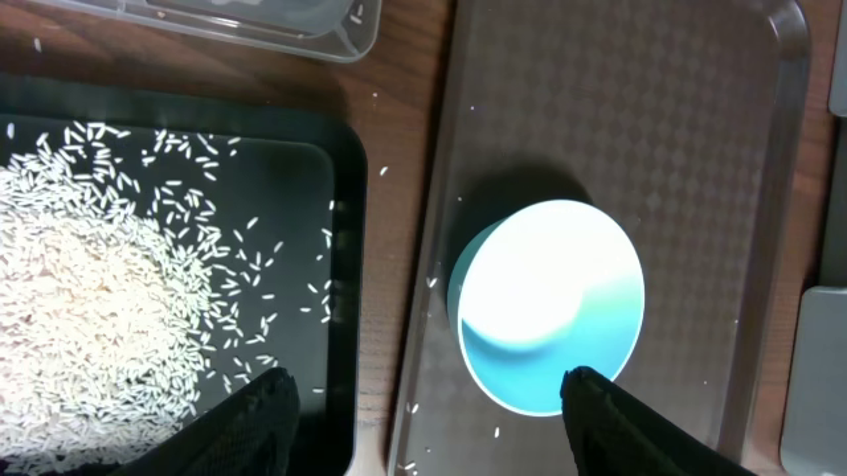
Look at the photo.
- claw alignment to the black tray at x=298, y=165: left: 68mm / up: 6mm
- forward gap from the jaw tips along the approach axis to the black tray at x=298, y=165: 152mm
